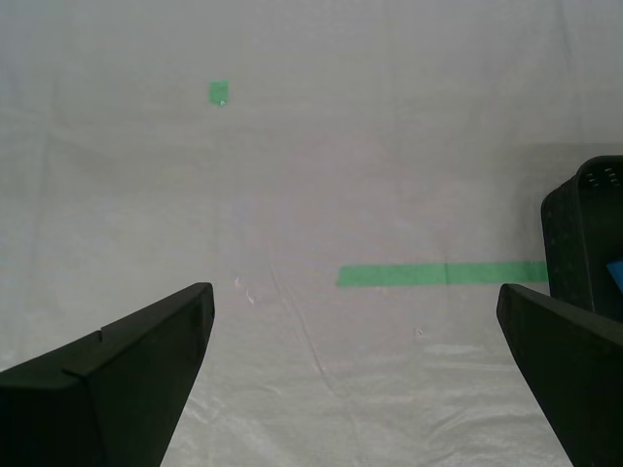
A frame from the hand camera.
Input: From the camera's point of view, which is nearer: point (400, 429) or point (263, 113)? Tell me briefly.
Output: Looks like point (400, 429).
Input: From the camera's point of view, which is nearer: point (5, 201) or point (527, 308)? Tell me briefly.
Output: Looks like point (527, 308).
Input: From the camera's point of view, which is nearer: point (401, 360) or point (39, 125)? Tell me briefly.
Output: Looks like point (401, 360).
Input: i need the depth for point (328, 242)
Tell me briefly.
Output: Maybe 0.341 m.
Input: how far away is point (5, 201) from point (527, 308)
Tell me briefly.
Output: Close to 0.441 m.
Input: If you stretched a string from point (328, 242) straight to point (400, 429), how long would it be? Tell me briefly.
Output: Best guess: 0.165 m.
